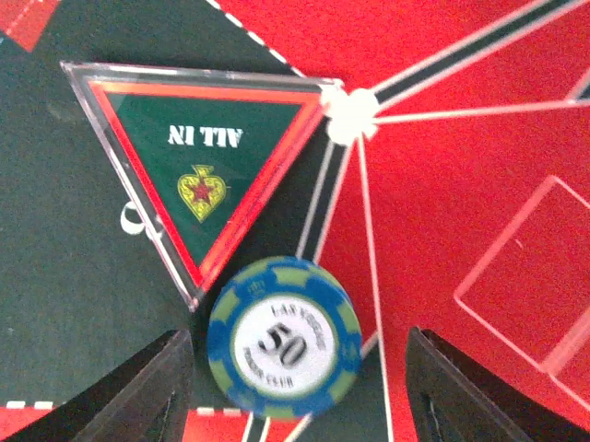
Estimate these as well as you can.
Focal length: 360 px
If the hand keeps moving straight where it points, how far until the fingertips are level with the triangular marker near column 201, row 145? ~2.3 cm.
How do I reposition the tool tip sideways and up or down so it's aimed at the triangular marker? Left by 2.6 cm, then up by 4.9 cm.
